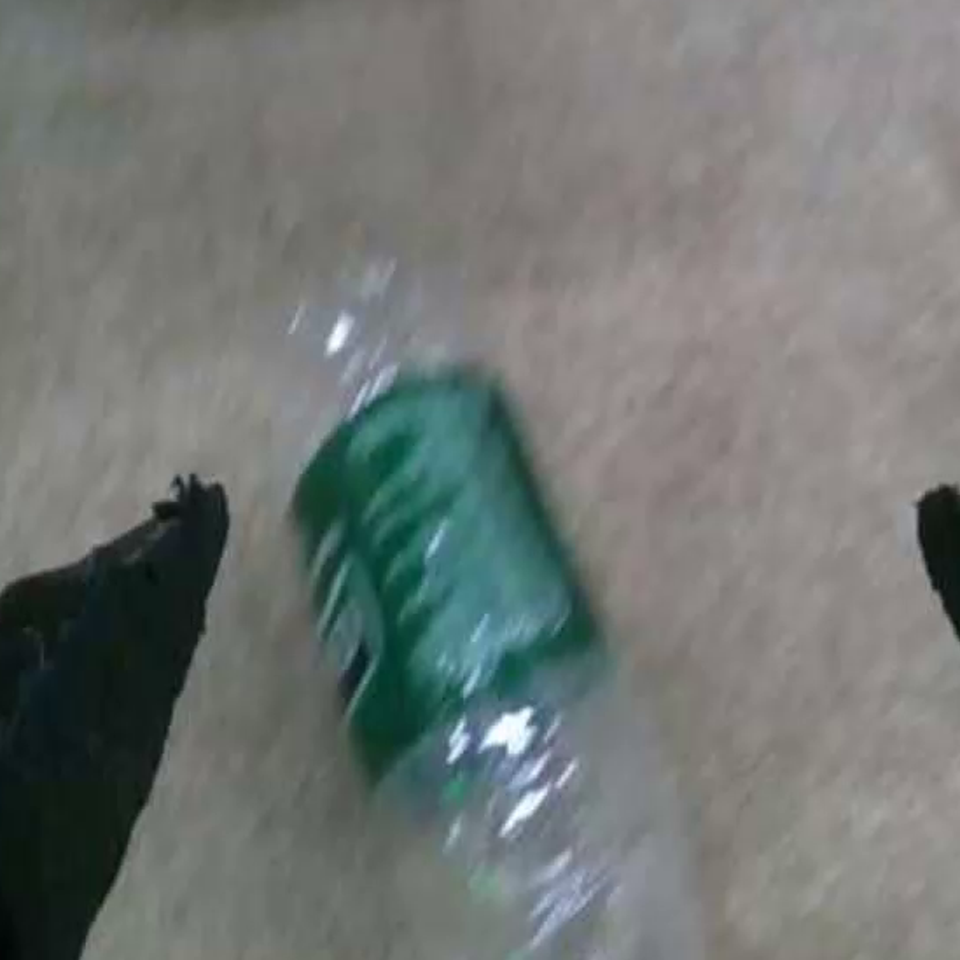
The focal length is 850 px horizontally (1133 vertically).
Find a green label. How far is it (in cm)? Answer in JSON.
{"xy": [450, 597], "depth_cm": 16.0}
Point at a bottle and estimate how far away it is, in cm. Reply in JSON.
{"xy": [502, 740], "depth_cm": 16.0}
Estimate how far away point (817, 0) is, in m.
0.360
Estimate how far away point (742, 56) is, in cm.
33.4
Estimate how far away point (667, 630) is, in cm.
23.0
